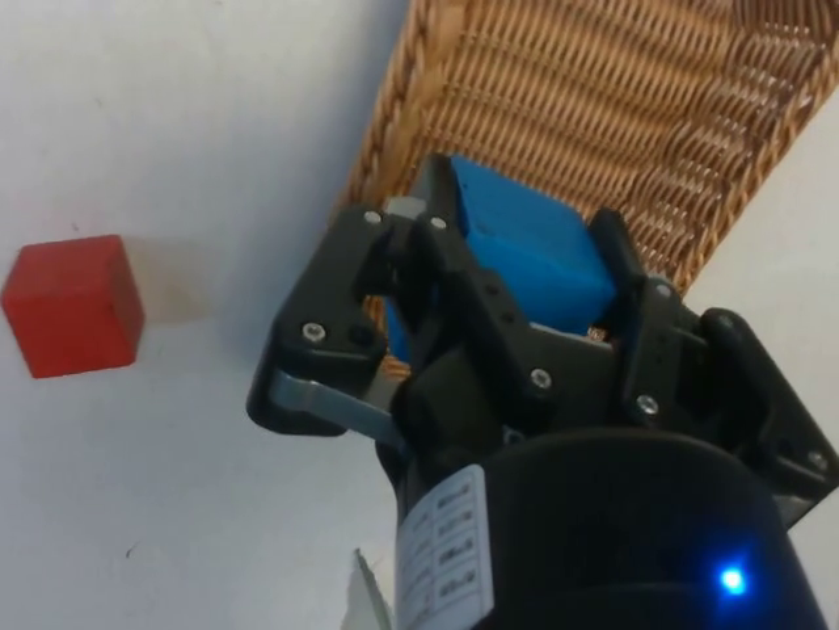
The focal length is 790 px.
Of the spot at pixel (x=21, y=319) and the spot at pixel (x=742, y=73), the spot at pixel (x=21, y=319) is higher.
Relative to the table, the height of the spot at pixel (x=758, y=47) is 1 inch.
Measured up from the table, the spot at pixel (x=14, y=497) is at 0 inches.
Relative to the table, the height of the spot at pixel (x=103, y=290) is 2 inches.
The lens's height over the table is 15 inches.
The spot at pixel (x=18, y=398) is 0 inches above the table.
